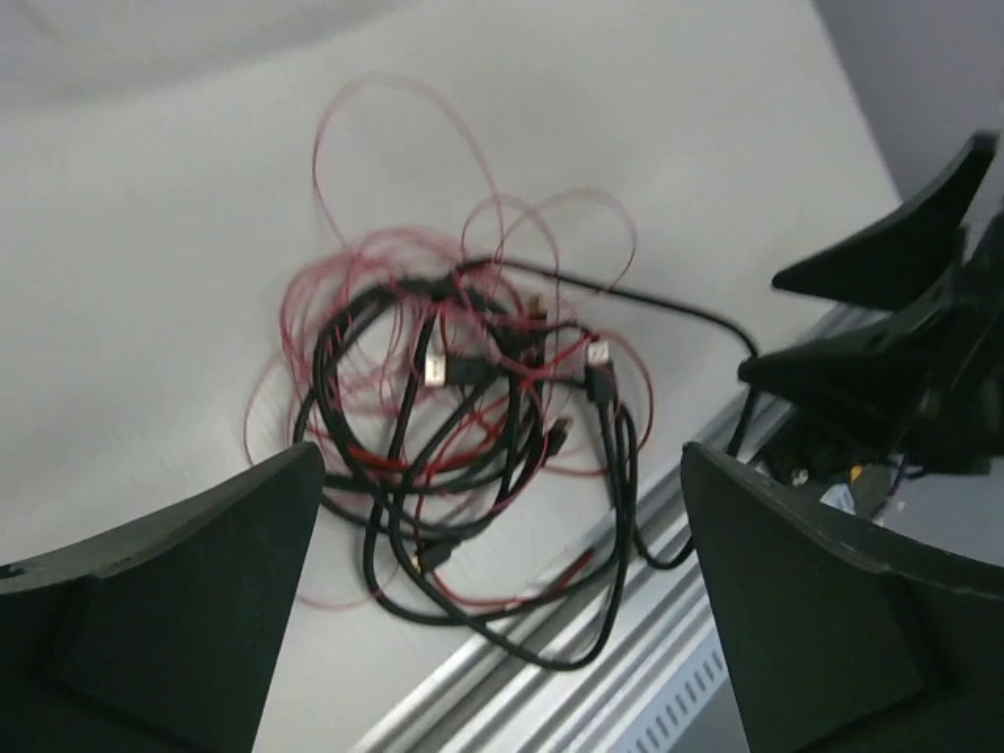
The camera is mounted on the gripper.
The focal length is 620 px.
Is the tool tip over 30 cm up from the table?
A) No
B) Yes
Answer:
A) No
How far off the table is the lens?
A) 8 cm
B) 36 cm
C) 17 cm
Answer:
B) 36 cm
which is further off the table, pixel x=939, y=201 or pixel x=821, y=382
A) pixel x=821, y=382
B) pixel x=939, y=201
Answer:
B) pixel x=939, y=201
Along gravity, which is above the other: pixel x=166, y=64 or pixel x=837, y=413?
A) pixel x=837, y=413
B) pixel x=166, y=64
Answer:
A) pixel x=837, y=413
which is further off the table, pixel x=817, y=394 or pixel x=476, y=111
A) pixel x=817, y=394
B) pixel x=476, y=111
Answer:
A) pixel x=817, y=394
